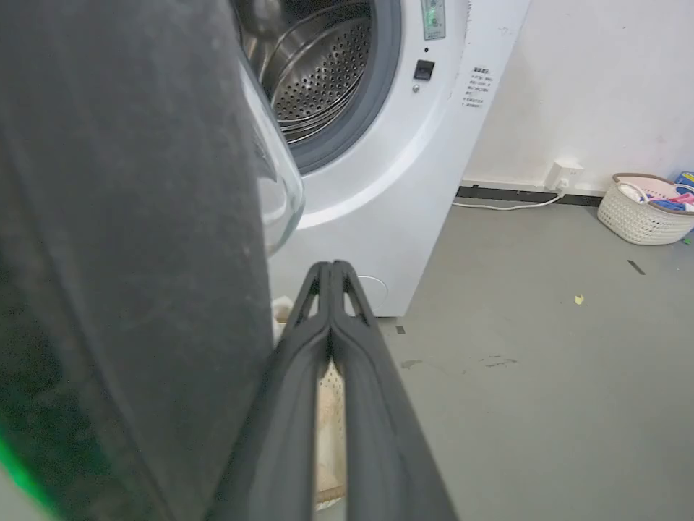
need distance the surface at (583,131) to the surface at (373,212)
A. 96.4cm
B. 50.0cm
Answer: A
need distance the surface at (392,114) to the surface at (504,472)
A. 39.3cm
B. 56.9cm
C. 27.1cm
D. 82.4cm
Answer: B
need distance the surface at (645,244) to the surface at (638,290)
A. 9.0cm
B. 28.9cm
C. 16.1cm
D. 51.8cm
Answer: B
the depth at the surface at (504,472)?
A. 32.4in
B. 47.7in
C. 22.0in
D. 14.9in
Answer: C
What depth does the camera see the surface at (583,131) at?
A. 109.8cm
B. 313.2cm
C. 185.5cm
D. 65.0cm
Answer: A
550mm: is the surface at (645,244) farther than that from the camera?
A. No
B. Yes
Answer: B
